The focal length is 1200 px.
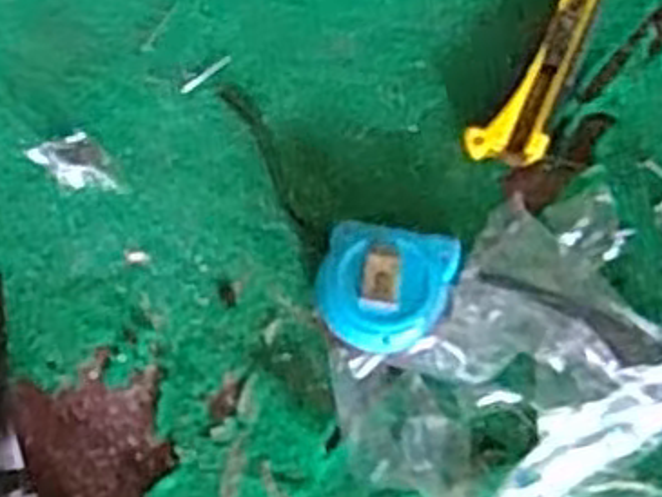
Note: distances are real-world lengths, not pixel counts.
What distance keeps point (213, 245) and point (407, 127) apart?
128mm

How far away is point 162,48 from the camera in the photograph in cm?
69.2

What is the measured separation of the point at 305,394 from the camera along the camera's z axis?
25.37 inches

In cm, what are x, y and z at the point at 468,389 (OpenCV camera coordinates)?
(7.3, 7.4, 63.8)

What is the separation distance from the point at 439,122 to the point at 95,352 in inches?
9.07

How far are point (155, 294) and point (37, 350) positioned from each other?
0.07m

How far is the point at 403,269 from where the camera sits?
2.068ft

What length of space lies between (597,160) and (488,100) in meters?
0.07

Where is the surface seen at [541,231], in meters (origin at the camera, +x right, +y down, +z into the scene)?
(0.113, -0.009, 0.653)

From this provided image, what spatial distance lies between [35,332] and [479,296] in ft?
0.79

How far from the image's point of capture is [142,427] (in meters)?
0.64

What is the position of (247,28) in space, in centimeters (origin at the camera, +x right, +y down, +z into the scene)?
(-4.9, -12.8, 69.8)

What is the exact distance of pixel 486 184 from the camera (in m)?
0.67

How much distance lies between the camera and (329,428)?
641 millimetres

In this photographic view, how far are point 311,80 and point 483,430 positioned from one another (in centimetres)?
22.0

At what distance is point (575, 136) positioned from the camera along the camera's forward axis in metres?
0.68

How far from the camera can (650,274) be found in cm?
66.8

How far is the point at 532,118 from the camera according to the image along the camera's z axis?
67.5 centimetres
